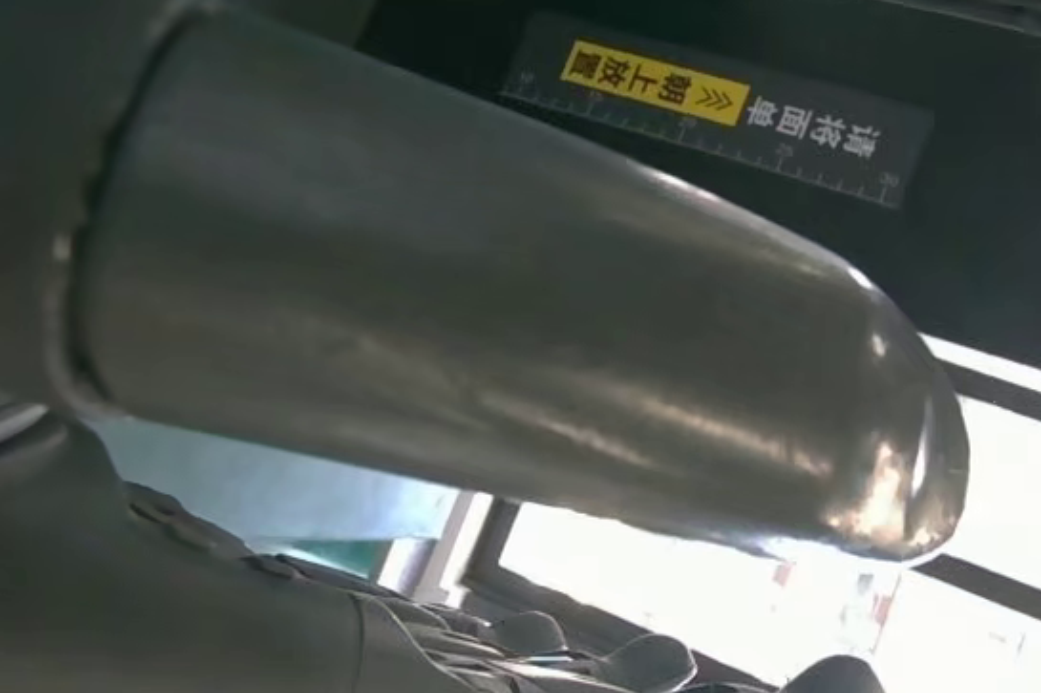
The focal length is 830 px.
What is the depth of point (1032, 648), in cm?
240.4
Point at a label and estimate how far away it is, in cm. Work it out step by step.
Pixel: (835, 138)
Edges: (520, 47), (916, 161)
Apparent span = sqrt((916 - 520)^2 + (161 - 47)^2) = 412 px
Real span ≈ 19.7 cm
Distance = focal length * real span / apparent span = 830 * 19.7 / 412 = 39.7 cm
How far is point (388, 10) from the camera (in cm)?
42.0
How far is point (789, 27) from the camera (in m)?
0.376
